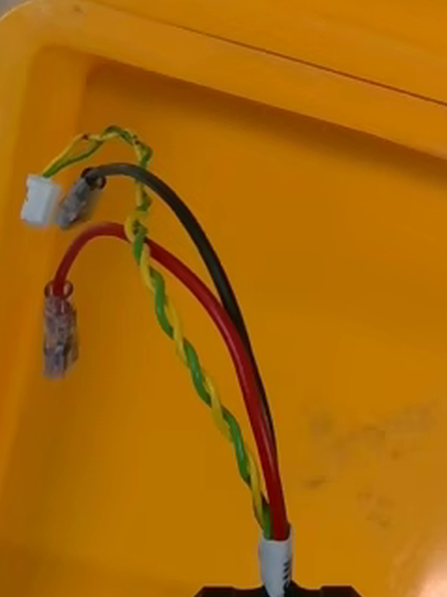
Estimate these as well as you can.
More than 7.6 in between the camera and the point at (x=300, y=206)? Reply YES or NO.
YES
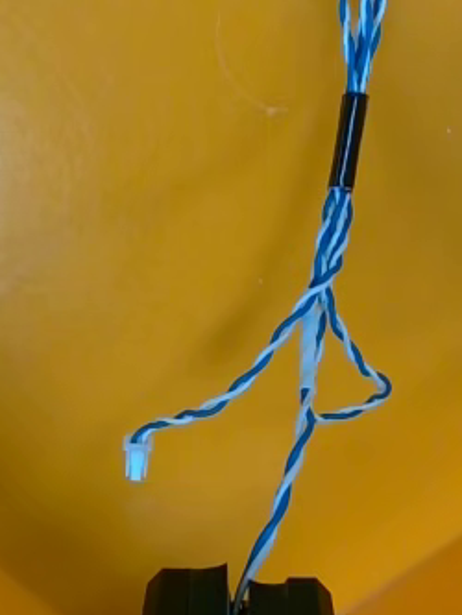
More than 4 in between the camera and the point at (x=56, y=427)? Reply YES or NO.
YES
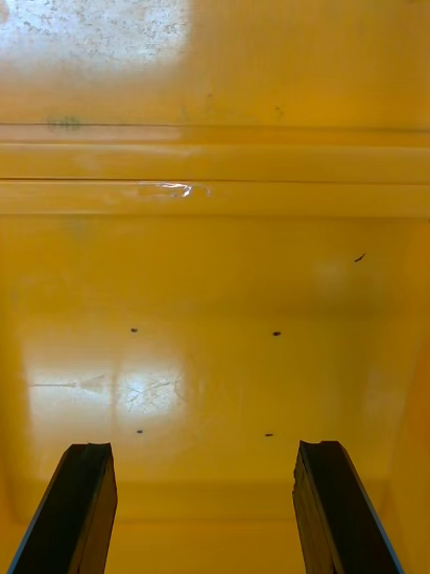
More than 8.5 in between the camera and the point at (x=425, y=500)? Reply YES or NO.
YES
